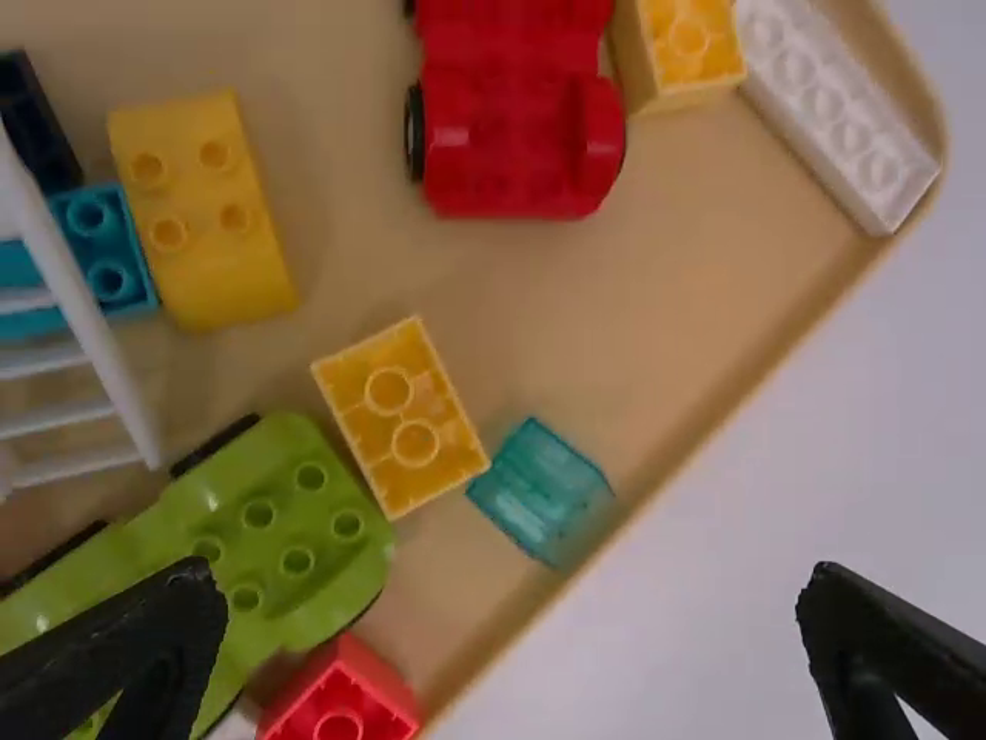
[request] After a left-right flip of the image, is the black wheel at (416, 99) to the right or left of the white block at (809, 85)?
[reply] Right.
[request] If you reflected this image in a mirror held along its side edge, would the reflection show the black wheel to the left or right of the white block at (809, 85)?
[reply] Right.
